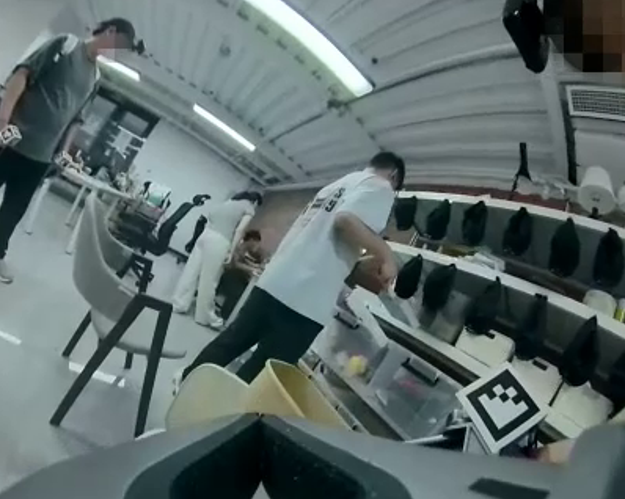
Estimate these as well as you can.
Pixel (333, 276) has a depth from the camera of 37.4 in.
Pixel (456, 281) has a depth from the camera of 50.2 in.
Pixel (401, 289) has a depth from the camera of 52.6 in.
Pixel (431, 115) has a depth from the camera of 88.0 in.
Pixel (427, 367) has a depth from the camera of 35.2 in.
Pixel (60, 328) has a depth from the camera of 31.2 in.
